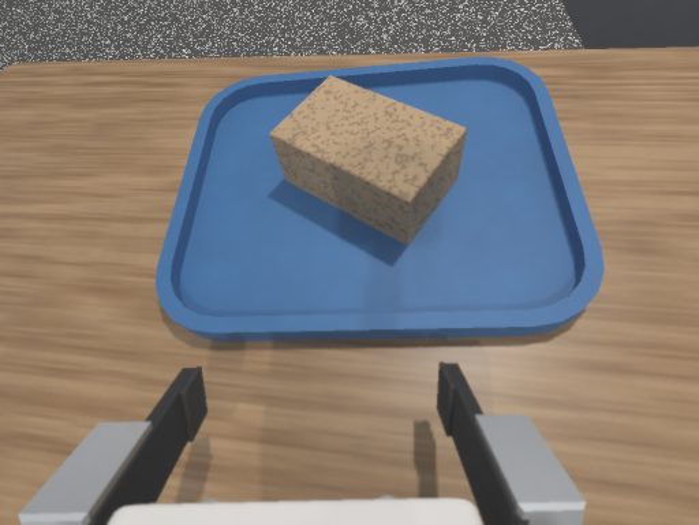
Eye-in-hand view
How far away from the viewer does the tray seen at (x=350, y=265) sit? Reply in plain English. -> It's about 20.8 cm away.
Find the depth of pixel (x=32, y=419). Reply in plain English. -> Roughly 19.0 cm.
Find out if the box seen at (x=370, y=156) is farther than 10 cm from the camera -> Yes
Which object, pixel (x=161, y=90) or pixel (x=423, y=234), has more distance to the camera? Reply in plain English. -> Pixel (x=161, y=90), by depth.
Taking depth into account, what's the distance between the box seen at (x=370, y=156) and the tray seen at (x=350, y=265)? Reply in plain English. -> About 5.6 cm apart.
camera distance: pixel (x=168, y=285) less than pixel (x=142, y=37)? -> Yes
